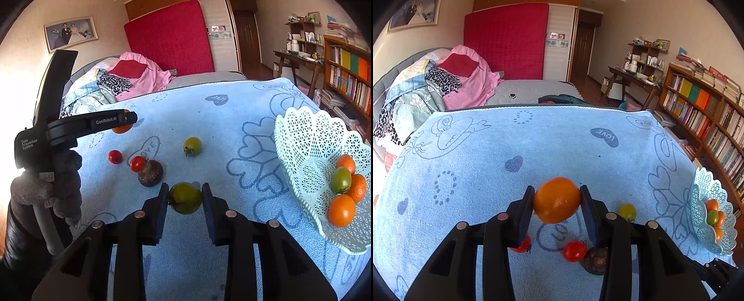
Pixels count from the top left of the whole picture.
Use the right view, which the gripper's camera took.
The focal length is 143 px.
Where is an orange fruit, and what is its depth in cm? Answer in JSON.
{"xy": [557, 199], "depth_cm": 10.0}
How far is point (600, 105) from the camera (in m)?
2.451
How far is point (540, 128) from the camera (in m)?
0.323
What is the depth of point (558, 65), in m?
2.737
